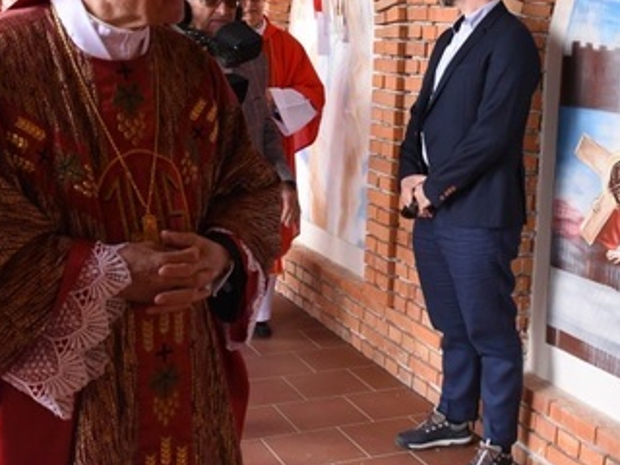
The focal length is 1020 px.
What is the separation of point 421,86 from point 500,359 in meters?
1.23

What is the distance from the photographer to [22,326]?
1.87 metres

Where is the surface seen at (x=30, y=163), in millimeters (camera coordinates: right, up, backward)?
(-503, 129, -1923)

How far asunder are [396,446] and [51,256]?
104 inches

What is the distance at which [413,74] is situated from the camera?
4.82 metres

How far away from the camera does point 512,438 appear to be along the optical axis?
12.7 ft

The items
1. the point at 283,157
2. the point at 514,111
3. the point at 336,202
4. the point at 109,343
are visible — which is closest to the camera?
the point at 109,343

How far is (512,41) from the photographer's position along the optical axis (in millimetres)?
3608

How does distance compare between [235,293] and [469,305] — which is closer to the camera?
[235,293]

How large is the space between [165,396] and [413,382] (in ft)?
9.70

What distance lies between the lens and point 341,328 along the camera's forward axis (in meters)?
5.73

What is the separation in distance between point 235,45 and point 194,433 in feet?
8.50

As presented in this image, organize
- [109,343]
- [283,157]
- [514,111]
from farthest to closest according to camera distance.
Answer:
[283,157], [514,111], [109,343]

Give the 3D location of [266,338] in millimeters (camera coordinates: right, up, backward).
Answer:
(-228, -572, -5737)

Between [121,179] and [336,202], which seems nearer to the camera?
[121,179]

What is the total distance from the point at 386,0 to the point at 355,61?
77 cm

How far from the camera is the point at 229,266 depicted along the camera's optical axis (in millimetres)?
2115

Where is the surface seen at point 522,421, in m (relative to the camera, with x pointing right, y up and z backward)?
(0.85, -0.76, -4.09)

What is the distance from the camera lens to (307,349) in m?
5.54

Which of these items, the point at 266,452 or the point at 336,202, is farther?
the point at 336,202

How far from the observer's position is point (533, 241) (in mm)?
4146

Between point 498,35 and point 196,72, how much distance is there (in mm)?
1741

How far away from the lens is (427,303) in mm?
4110
